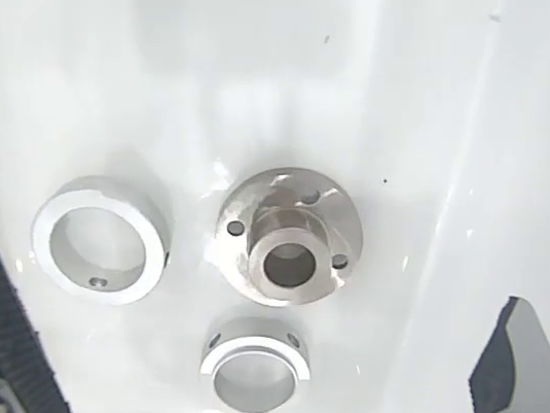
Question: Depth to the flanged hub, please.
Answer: ~17.6 cm

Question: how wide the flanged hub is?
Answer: ~5.7 cm

